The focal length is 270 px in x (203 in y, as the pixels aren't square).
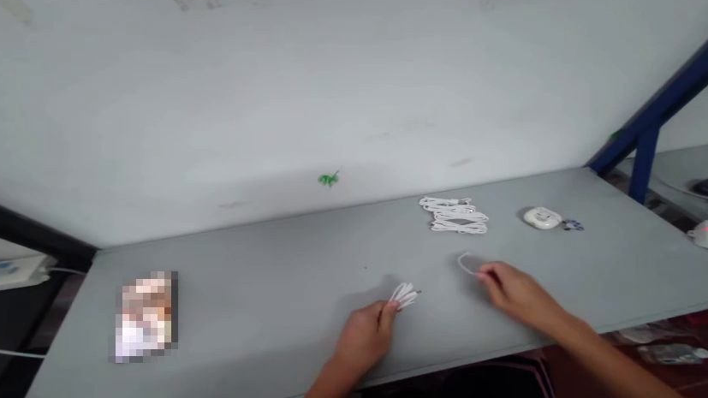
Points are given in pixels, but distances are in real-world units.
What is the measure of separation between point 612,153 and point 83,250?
3.735ft

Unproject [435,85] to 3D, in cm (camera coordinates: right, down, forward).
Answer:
(15.0, -27.3, 52.4)

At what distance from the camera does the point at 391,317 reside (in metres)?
0.347

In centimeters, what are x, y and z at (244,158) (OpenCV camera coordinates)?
(-19.5, -9.4, 50.6)

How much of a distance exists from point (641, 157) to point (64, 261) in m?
1.209

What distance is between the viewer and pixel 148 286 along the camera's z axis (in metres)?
0.467

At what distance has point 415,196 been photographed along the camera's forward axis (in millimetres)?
588

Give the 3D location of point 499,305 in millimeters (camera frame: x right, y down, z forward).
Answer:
(196, 190, 348)

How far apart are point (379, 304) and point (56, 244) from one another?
0.627 metres

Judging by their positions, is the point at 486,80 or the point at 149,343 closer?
the point at 149,343

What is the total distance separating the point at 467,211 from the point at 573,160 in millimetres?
303

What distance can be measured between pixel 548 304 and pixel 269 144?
522 millimetres

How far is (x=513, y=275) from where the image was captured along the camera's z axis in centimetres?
34.4

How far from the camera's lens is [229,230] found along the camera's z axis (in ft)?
1.751

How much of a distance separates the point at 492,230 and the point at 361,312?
611 millimetres

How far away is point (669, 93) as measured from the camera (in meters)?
0.487

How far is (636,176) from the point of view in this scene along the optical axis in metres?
0.571

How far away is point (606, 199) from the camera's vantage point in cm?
61.1

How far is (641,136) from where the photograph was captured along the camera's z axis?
1.799 feet
